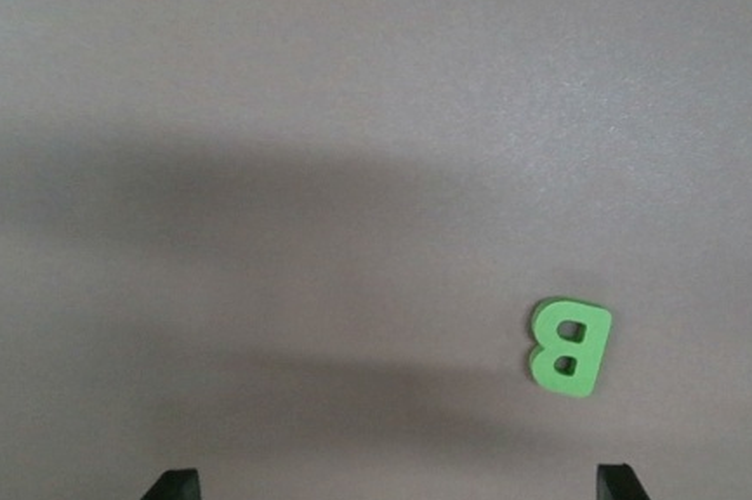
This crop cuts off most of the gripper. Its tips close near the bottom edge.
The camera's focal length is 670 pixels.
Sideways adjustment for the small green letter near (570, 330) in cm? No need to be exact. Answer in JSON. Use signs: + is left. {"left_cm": -5}
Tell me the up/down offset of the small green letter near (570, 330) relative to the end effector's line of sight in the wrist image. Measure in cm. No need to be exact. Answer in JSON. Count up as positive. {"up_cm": 2}
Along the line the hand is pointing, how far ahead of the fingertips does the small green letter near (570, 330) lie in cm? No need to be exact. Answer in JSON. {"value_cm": 7}
